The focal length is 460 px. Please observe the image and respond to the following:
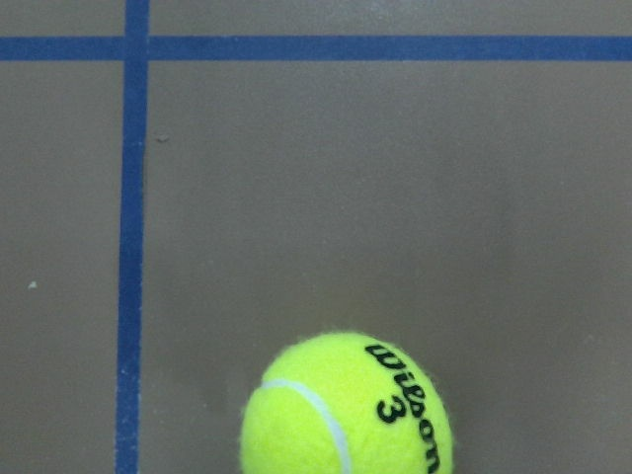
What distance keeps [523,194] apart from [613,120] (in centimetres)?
4.7

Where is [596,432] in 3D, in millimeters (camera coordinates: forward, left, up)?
(188, -116, -82)

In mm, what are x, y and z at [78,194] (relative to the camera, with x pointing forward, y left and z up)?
(193, 101, 17)

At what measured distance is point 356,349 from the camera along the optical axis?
0.480 ft

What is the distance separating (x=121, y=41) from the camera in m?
0.191

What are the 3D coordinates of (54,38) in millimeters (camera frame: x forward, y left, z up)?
(192, 111, 84)

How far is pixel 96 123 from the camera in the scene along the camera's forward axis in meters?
0.192

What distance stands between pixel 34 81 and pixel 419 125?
0.536ft

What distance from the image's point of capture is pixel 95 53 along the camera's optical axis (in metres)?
0.191

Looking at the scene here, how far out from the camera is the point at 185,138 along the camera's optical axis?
191 millimetres

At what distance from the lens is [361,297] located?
189 millimetres

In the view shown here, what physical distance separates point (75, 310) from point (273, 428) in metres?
0.109

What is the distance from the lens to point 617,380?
0.614 feet

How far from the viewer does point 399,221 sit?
0.189m

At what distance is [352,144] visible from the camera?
189 millimetres

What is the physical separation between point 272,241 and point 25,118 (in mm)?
117

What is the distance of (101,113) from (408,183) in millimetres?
132

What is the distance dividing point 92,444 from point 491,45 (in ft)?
0.776
